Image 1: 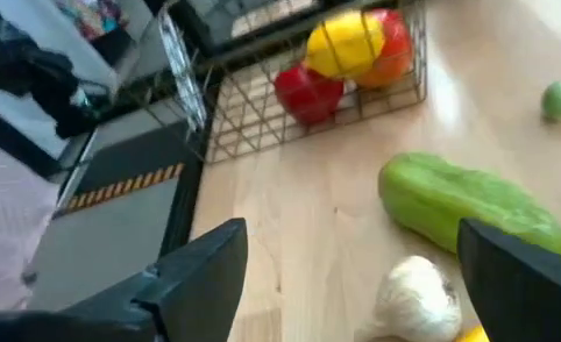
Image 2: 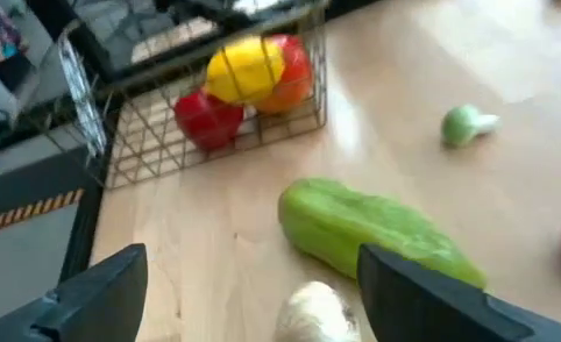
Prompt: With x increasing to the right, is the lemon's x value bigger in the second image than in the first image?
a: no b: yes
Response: a

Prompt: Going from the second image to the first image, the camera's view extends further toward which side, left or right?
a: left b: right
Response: a

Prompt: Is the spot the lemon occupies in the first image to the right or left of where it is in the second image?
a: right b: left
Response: a

